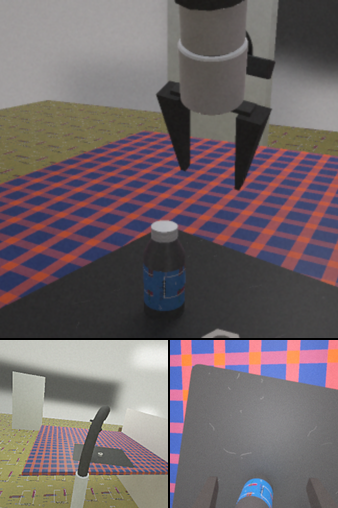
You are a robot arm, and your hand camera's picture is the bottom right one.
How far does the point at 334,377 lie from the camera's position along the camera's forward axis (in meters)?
0.243

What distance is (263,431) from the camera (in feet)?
0.882

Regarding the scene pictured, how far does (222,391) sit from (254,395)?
0.176 feet

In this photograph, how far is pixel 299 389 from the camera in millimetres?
252

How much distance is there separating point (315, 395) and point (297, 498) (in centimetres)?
16.8

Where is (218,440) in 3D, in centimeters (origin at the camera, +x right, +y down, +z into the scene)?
(-6.0, 2.8, 28.3)

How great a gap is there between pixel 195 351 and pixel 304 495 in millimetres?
292

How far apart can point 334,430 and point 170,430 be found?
272 mm

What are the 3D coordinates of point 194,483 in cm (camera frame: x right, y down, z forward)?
(-10.9, 10.9, 30.1)

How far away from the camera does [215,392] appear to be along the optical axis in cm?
27.3

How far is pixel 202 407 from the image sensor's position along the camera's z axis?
28.0 cm

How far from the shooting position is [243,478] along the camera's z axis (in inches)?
11.20

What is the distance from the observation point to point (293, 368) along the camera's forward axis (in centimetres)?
25.0

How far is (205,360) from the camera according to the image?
269 mm

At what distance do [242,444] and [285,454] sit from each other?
0.234 ft

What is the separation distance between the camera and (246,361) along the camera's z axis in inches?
10.21

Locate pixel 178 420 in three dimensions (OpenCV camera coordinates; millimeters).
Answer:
(-133, -5, 290)
